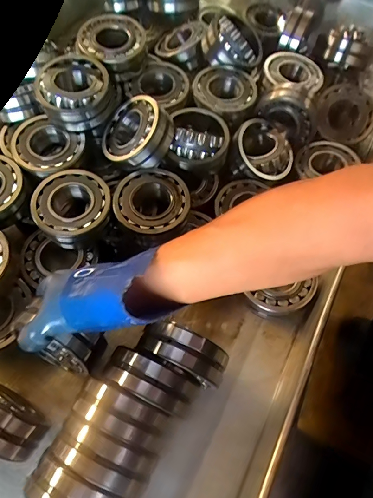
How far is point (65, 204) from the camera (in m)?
0.501
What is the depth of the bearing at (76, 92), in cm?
55.8
